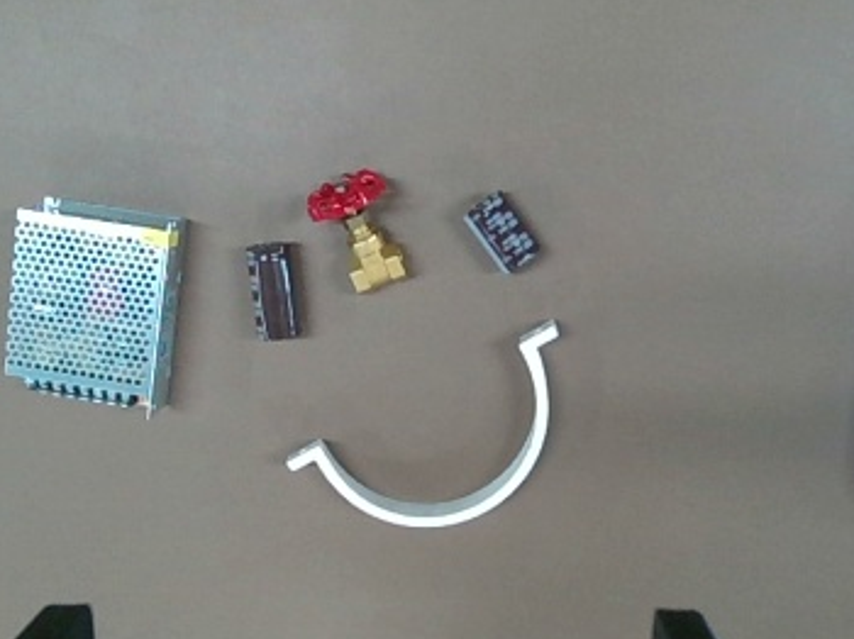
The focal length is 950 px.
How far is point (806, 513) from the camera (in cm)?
63.9
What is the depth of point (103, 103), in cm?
62.2
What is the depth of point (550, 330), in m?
0.611
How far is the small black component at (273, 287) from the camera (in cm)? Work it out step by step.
True size ~ 6.3 cm
Edges: (270, 242), (277, 339)
Size in pixels = sqrt((277 - 270)**2 + (339 - 242)**2) = 97 px
Distance from the camera = focal length * true size / size in pixels = 950 * 6.3 / 97 = 61.7 cm
